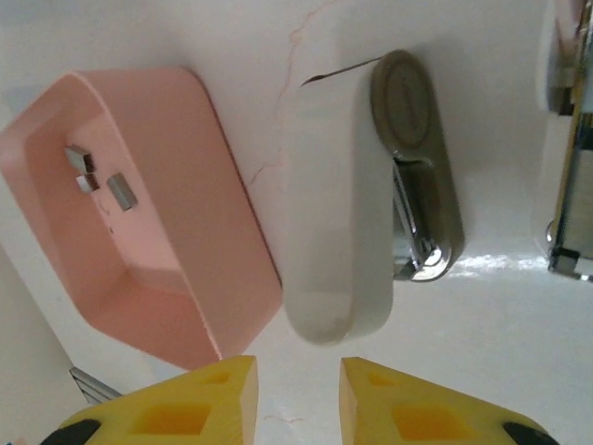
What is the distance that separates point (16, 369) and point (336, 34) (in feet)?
2.694

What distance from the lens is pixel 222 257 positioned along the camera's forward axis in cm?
16.0

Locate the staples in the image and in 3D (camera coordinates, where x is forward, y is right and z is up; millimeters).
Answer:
[120, 191], at (242, -102, 18)

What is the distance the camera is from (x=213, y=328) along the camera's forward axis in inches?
6.03

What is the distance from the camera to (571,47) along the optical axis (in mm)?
67

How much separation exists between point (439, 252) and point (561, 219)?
0.114 ft

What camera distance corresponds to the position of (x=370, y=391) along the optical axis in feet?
0.238

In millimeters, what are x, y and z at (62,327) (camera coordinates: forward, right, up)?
(611, -344, -154)

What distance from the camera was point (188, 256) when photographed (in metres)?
0.147

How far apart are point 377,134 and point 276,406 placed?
20.3cm

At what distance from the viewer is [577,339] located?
110 millimetres

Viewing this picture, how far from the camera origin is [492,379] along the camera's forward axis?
13.4cm

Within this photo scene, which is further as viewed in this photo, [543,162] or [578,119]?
[543,162]

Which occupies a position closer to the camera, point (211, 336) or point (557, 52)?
point (557, 52)

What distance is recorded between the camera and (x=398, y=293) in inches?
5.72

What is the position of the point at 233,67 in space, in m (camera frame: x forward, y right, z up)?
(0.149, -0.022, 0.055)

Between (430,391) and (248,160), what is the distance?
0.116 metres

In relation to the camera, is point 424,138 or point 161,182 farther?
point 161,182
